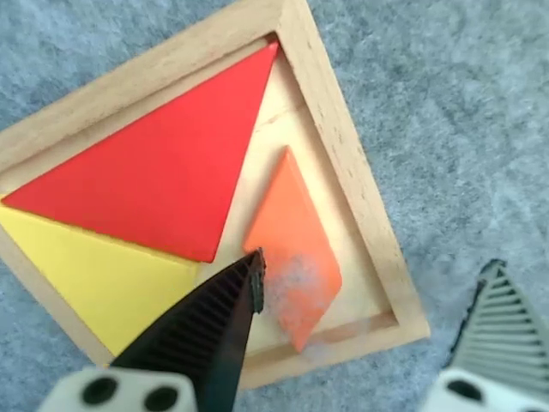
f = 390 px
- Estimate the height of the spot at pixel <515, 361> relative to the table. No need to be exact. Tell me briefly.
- Relative to the table, the height of the spot at pixel <515, 361> is 0.05 m.
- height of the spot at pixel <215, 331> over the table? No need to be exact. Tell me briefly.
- The spot at pixel <215, 331> is 0.04 m above the table.
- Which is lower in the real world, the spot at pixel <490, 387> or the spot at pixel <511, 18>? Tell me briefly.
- The one that's lower is the spot at pixel <511, 18>.
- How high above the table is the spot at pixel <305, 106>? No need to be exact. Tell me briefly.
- Relative to the table, the height of the spot at pixel <305, 106> is 0.00 m.
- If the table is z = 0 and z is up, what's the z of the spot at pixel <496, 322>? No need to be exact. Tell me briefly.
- Relative to the table, the height of the spot at pixel <496, 322> is 0.04 m.
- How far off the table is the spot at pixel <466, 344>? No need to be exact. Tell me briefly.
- Measured up from the table, the spot at pixel <466, 344> is at 0.05 m.
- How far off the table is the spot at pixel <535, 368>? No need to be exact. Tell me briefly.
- Measured up from the table, the spot at pixel <535, 368> is at 0.05 m.
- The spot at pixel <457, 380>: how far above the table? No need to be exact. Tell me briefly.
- Measured up from the table, the spot at pixel <457, 380> is at 0.06 m.
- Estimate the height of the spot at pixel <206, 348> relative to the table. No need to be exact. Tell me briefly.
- Relative to the table, the height of the spot at pixel <206, 348> is 0.04 m.
